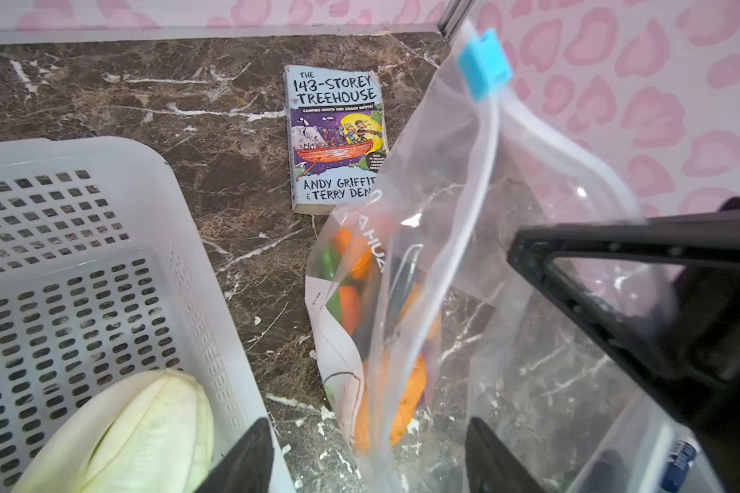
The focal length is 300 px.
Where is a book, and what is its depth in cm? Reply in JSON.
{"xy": [335, 137], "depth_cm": 38.4}
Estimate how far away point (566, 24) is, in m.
0.485
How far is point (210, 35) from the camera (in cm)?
39.6
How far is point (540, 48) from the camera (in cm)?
52.5
